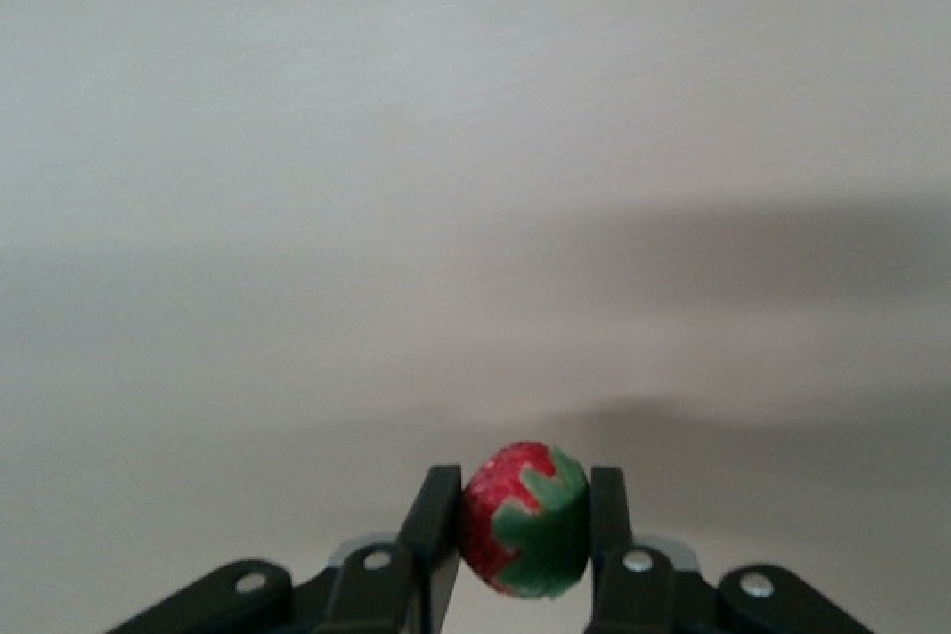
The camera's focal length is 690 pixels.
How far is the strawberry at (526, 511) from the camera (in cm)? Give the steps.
Real span ~ 3.1 cm
Edges: (526, 442), (526, 599)
Span in pixels = 599 - 442 = 157 px
Depth = focal length * real span / span in pixels = 690 * 3.1 / 157 = 13.6 cm
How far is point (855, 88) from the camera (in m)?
0.184
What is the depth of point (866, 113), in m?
0.184
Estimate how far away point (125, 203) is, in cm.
21.2
